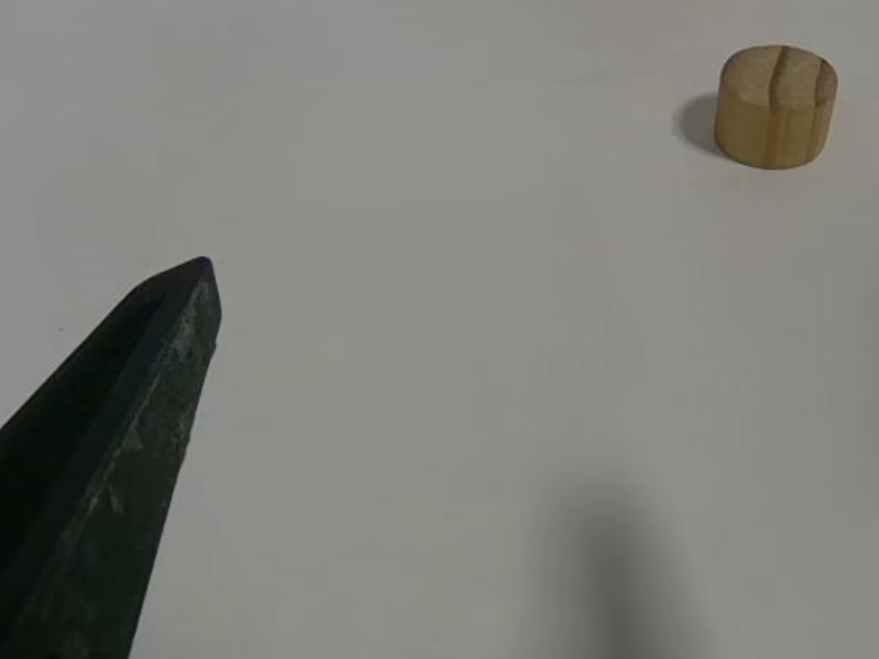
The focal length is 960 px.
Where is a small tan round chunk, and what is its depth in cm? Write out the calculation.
Pixel: (778, 81)
Endpoints: (768, 167), (782, 47)
Size in the image = √((782 - 768)² + (167 - 47)²) = 121 px
Physical size ≈ 3.5 cm
Distance = focal length × physical size / size in the image = 960 × 3.5 / 121 = 27.8 cm
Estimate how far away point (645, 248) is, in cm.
24.9
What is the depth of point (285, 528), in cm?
20.2
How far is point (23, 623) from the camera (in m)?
0.07
